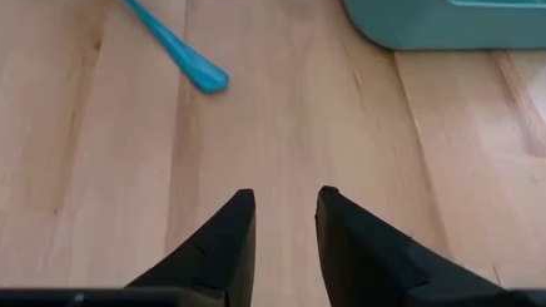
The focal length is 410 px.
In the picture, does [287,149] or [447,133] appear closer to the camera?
[287,149]

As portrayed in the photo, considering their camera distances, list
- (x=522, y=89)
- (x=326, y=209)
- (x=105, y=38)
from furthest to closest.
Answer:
(x=522, y=89) > (x=105, y=38) > (x=326, y=209)

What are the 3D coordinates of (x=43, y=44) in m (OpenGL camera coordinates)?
(-0.128, 0.061, -0.216)

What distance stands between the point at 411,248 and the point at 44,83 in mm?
201

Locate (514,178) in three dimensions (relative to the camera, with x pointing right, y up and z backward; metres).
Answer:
(0.136, -0.014, -0.237)

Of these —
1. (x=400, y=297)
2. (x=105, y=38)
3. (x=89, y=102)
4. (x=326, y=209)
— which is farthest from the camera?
(x=105, y=38)

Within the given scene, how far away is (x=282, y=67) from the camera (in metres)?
0.24

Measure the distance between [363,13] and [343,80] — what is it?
0.05 meters

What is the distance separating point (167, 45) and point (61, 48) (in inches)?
2.27

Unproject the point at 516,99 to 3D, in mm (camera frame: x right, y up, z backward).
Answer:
(160, 36, -272)

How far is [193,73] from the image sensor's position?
223 mm

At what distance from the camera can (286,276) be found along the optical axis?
0.18m

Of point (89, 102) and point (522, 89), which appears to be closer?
point (89, 102)

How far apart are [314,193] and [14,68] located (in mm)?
170

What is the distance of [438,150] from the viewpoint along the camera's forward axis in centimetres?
23.6

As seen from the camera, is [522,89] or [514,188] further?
[522,89]

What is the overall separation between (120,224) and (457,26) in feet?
0.72

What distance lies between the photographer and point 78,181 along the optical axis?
0.18 metres

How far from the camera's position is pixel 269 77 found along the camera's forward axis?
23.7cm

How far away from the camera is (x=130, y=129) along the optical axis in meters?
0.20

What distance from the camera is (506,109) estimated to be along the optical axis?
265mm

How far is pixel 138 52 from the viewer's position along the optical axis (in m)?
0.23

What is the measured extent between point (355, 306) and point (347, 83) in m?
0.18
